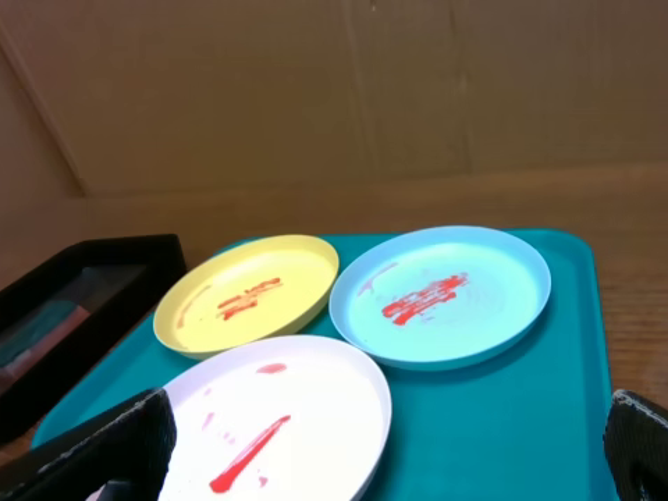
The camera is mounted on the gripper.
**Question:** Does forward motion of 400 millimetres put the gripper's fingertips on the far side of the point level with the white plate @ [281, 405]?
(A) No
(B) Yes
**Answer:** B

**Question:** I need the image direction: is the yellow-green plate @ [249, 297] up or down from the white plate @ [281, 405] in this shot?
(A) up
(B) down
**Answer:** A

**Question:** do the fingertips undershoot the yellow-green plate @ [249, 297] when the gripper goes 200 millimetres forward?
(A) Yes
(B) No
**Answer:** A

**Question:** Toward which side of the picture must the yellow-green plate @ [249, 297] be pushed to come into line with the gripper?
(A) left
(B) right
**Answer:** B

**Question:** are my fingertips left of the white plate @ [281, 405]?
(A) Yes
(B) No
**Answer:** B

